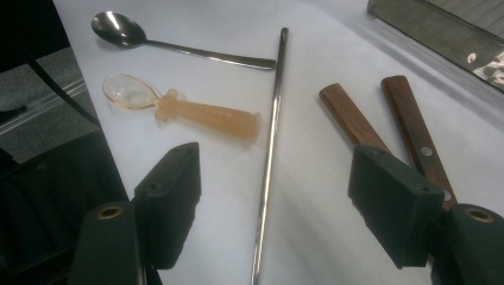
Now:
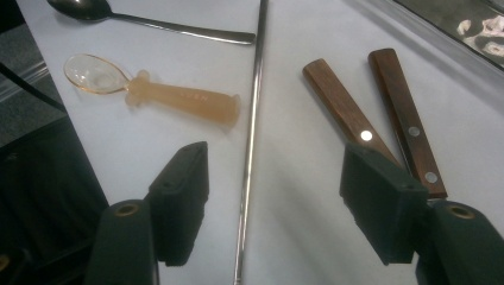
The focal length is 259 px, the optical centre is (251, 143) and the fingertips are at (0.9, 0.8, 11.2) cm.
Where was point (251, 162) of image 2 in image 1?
[269, 176]
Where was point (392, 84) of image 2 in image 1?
[404, 108]
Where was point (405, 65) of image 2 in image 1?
[417, 92]
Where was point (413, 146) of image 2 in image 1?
[426, 165]
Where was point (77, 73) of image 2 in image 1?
[114, 89]
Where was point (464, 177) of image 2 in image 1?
[478, 197]
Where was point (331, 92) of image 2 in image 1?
[346, 113]
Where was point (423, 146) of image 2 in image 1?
[436, 166]
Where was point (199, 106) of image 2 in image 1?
[222, 122]
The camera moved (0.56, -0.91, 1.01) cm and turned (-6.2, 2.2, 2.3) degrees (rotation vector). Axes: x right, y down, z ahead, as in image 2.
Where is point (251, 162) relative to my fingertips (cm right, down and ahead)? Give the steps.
Match in image 1: (269, 176)
Lens distortion: small
Without the rotation = (269, 176) rotated by (6.2, -2.2, -2.3) degrees = (260, 147)
Parallax in y = 147 - 162 = -15 px
Pixels from centre = 147 - 143 = 4 px
Depth = (focal length * move down - pixels from centre * move ahead) / parallax = (259 * (-0.91) - 4 * 1.01) / (-15) = (-235.69 - 4.04) / (-15) = -239.73 / (-15) = 16.0 cm
Right of the camera = (x - centre x) * depth / focal length = (251 - 251) * 16.0 / 259 = 0.0 cm
Down from the camera = (y - centre y) * depth / focal length = (162 - 143) * 16.0 / 259 = 1.2 cm
Offset = (right, down, depth) - fingertips = (0.0, 1.2, 16.0) - (0.9, 0.8, 11.2) = (-0.9, 0.4, 4.8) cm
Between the fingers? no
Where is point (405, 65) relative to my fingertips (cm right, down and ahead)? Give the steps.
Match in image 1: (417, 92)
Lens distortion: small
Without the rotation = (417, 92) rotated by (6.2, -2.2, -2.3) degrees = (405, 57)
Parallax in y = 57 - 65 = -8 px, too small to triangulate
Depth ~ 17.1 cm
Right of the camera = (x - centre x) * depth / focal length = (405 - 251) * 17.1 / 259 = 10.2 cm
Down from the camera = (y - centre y) * depth / focal length = (65 - 143) * 17.1 / 259 = -5.1 cm
Offset = (right, down, depth) - fingertips = (10.2, -5.1, 17.1) - (0.9, 0.8, 11.2) = (9.3, -5.9, 5.9) cm
Between the fingers? no
